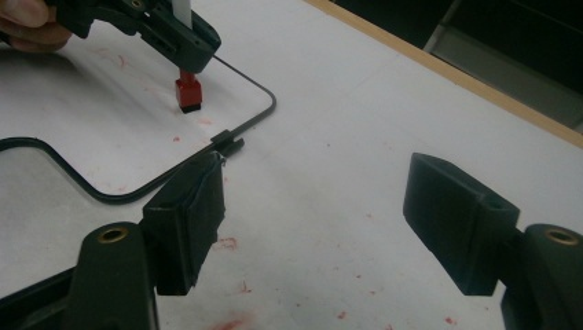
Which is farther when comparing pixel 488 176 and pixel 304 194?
pixel 488 176

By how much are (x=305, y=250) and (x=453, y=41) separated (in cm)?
159.4

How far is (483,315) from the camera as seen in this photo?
179mm

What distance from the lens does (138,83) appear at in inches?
9.40

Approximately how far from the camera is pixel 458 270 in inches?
3.03

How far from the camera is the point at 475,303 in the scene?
183mm

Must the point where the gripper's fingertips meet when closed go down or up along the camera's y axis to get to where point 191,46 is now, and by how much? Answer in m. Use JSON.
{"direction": "up", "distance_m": 0.077}

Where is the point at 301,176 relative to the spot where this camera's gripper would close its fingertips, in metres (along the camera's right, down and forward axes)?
(-0.001, 0.002, 0.106)

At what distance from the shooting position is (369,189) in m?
0.23

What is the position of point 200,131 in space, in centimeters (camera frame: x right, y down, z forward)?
(-6.7, -2.5, 22.0)

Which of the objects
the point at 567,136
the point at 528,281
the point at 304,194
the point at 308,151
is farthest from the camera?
the point at 567,136

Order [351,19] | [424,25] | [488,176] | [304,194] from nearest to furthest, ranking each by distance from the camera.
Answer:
1. [304,194]
2. [488,176]
3. [351,19]
4. [424,25]

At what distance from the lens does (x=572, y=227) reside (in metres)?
0.25

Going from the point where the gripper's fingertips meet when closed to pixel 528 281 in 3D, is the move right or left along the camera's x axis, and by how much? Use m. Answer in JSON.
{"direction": "right", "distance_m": 0.038}

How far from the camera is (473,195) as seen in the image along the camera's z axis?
2.85 inches

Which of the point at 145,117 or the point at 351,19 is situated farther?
the point at 351,19

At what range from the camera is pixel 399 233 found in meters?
0.20

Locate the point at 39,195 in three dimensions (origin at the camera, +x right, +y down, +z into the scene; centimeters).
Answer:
(-14.0, 1.7, 16.5)

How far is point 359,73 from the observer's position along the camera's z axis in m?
0.34

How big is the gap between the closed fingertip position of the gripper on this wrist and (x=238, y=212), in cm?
8.9

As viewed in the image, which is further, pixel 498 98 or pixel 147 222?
pixel 498 98

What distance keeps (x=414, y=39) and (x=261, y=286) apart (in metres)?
1.68

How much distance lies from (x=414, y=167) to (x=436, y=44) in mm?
1648

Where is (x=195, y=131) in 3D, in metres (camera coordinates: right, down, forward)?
(-0.070, -0.024, 0.219)

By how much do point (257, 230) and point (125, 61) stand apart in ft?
0.62

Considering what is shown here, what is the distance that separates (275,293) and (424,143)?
199mm

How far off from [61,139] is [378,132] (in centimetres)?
24.2
